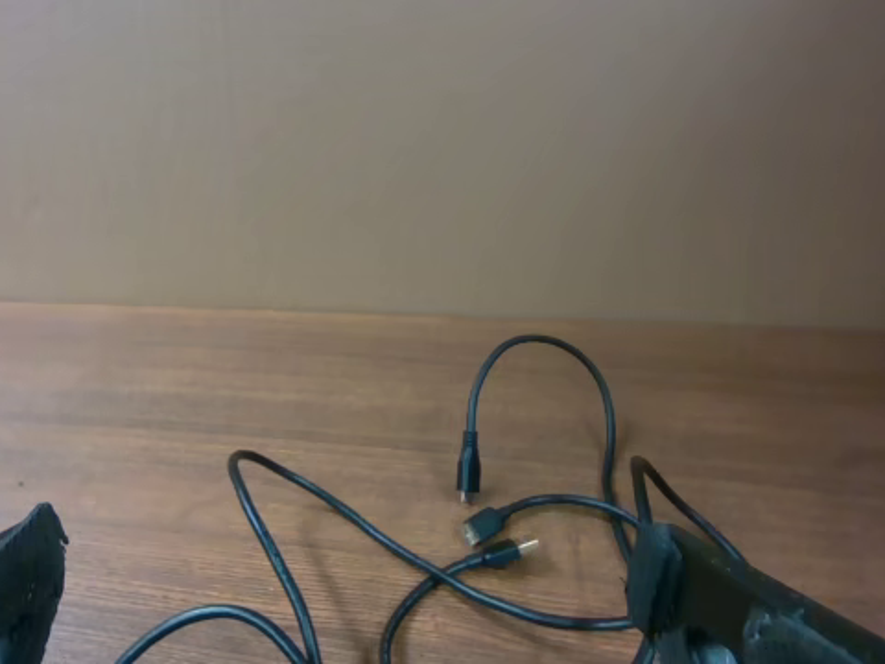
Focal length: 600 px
Give me the side offset to the small plug at pixel [469, 452], measured from the fingertips.
6.9 centimeters right
Tell me the along-axis distance from the gripper's tips to the small plug at pixel [469, 452].
around 23.8 centimeters
